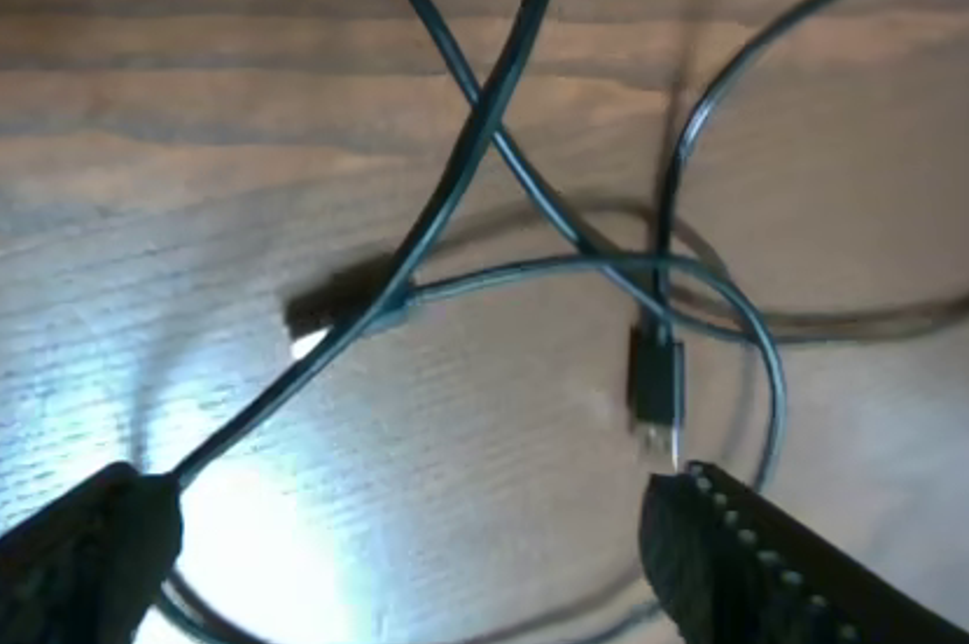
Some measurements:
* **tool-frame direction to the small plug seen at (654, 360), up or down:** down
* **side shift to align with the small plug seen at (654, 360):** right 8 cm
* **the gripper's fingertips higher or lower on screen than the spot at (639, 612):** higher
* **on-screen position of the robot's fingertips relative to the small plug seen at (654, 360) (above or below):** below
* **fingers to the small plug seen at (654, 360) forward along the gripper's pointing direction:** 13 cm
